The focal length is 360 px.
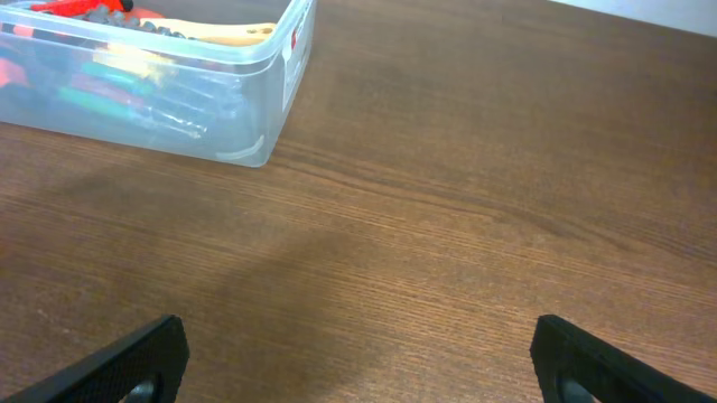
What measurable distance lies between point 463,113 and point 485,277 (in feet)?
0.538

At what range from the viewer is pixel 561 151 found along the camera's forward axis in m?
0.322

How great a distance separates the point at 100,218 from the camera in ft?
0.733

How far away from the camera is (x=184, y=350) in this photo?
9.6cm

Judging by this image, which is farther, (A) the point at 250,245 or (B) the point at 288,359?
(A) the point at 250,245

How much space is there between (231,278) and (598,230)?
0.265 meters

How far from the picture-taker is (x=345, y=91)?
0.331m

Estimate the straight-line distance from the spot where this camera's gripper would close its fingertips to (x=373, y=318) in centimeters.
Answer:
12.0

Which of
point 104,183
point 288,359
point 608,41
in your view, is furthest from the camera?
point 608,41

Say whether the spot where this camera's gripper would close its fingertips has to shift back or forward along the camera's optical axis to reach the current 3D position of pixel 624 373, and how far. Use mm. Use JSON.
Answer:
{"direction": "back", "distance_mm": 32}

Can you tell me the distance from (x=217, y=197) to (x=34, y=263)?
0.342 feet

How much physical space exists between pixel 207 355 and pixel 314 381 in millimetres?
56

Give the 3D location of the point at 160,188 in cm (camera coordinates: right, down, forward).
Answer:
(-13.0, -0.8, 24.2)

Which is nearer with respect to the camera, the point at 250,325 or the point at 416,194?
the point at 250,325

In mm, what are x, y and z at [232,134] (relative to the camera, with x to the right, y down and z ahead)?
(-81, -43, 239)

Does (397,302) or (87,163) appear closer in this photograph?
(397,302)

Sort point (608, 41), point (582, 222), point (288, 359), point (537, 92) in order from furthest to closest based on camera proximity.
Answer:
point (608, 41)
point (537, 92)
point (582, 222)
point (288, 359)

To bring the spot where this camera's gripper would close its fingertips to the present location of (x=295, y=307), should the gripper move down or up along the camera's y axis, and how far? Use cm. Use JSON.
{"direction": "down", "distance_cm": 2.6}

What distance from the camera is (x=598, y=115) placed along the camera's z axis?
0.364m

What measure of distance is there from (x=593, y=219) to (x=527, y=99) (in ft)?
0.477

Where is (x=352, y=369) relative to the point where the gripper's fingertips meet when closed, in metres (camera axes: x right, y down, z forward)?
(-0.001, 0.055, 0.097)

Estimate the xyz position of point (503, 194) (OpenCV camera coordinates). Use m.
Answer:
(0.115, -0.005, 0.282)

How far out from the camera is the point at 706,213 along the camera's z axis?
30.0 centimetres

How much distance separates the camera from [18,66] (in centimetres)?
21.3

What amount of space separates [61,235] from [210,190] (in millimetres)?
87

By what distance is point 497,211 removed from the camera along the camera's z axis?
27.1 centimetres

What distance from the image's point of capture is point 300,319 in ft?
0.668
